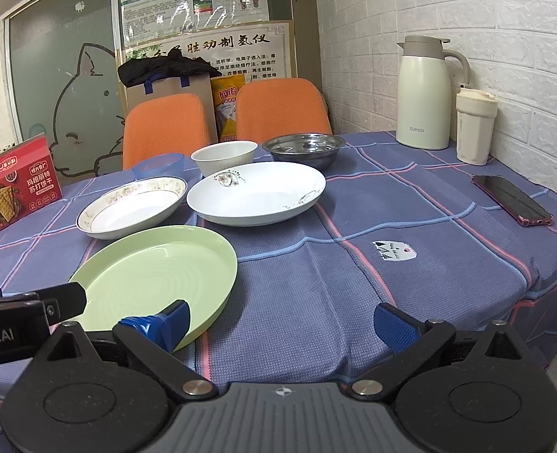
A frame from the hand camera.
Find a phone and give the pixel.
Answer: 512,201
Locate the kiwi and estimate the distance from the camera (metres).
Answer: Not in the image
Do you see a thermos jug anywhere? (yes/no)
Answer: Yes
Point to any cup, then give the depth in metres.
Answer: 476,127, 0.432 meters
